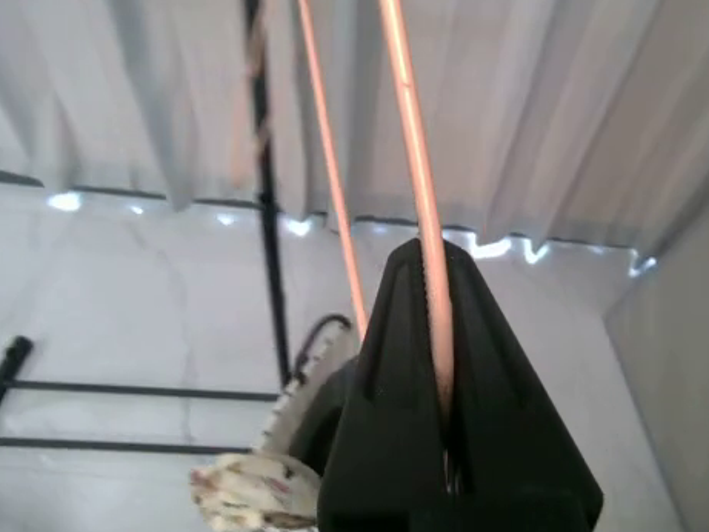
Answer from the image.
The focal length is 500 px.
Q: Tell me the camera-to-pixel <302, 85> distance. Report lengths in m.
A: 1.35
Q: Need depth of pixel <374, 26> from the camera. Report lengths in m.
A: 1.18
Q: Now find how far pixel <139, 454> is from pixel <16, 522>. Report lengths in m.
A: 0.25
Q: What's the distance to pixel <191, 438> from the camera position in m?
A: 1.20
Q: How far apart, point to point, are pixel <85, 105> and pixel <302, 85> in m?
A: 0.68
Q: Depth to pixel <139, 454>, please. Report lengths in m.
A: 1.17
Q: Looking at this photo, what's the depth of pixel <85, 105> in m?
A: 1.52
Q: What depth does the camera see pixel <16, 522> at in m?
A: 1.07
